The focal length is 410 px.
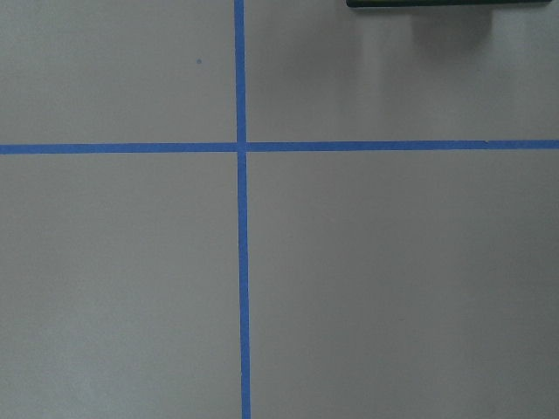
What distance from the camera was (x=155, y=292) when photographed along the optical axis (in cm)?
45.4

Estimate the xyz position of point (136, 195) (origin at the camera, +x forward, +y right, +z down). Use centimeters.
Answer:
(44.6, -15.7, -1.8)

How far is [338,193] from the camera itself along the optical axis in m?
0.45

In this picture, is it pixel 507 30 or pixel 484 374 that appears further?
pixel 484 374

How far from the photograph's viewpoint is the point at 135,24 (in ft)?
1.42

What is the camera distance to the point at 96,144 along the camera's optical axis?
0.44 meters

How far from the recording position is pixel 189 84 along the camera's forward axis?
1.434ft

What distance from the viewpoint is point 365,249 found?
452 mm

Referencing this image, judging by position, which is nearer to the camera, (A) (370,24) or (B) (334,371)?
(A) (370,24)

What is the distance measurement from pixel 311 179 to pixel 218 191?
103mm

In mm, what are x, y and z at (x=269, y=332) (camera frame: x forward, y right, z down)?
(459, -11, 137)

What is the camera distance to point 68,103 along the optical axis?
0.44m

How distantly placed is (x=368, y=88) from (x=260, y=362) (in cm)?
32.8

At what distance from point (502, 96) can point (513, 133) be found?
0.04 m

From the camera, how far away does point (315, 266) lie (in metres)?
0.45

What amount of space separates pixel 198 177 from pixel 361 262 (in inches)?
8.00

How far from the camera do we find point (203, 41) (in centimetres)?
43.4

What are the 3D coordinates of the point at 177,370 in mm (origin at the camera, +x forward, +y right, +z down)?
(461, -116, 182)

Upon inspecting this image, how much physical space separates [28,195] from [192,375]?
271 mm

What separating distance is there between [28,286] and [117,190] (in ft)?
0.49

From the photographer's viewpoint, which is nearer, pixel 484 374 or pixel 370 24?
pixel 370 24
